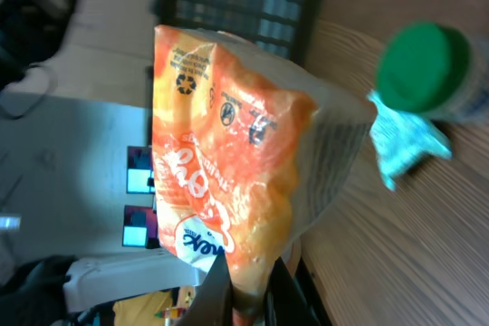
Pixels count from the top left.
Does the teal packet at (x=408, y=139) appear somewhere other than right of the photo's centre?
no
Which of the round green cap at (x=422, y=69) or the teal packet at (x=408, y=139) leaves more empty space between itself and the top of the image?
the teal packet
